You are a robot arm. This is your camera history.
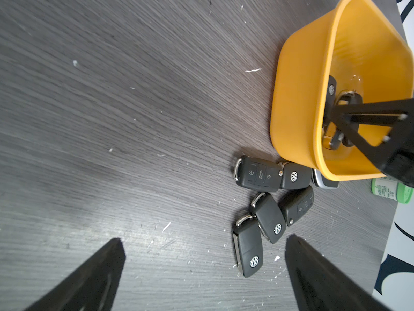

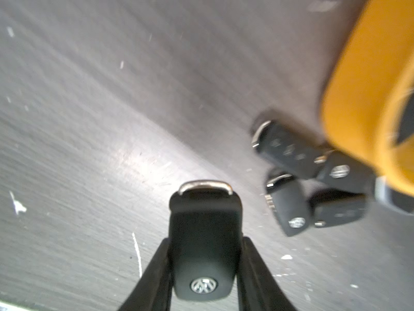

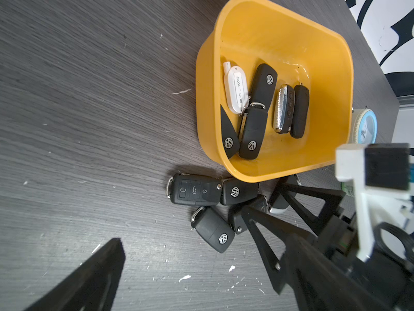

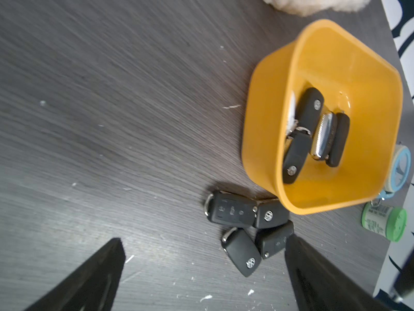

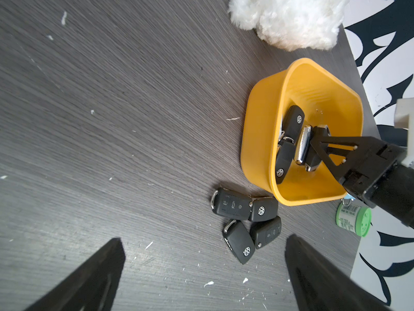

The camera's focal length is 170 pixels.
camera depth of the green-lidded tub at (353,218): 425mm
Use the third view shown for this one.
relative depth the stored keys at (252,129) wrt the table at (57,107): 77mm
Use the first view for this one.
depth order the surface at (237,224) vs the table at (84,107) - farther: The surface at (237,224)
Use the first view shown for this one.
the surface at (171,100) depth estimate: 149mm
